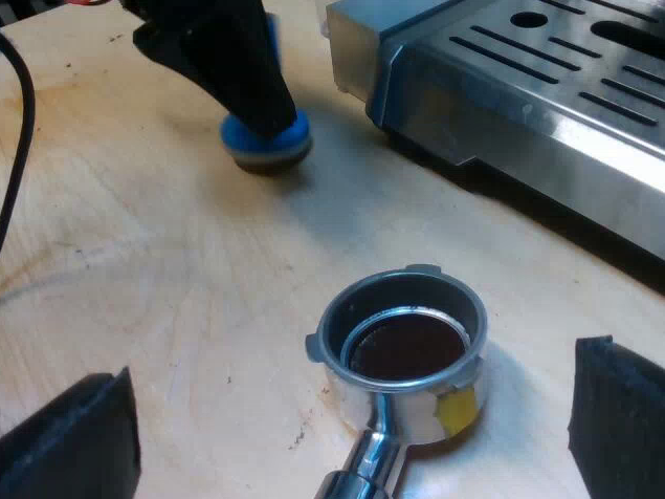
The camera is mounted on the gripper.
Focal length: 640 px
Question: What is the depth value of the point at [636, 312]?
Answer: About 10.4 in.

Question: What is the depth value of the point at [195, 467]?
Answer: About 9.3 in.

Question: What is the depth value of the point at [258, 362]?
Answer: About 10.5 in.

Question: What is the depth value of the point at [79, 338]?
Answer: About 11.3 in.

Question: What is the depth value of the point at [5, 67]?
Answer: About 19.2 in.

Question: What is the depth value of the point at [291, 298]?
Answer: About 11.5 in.

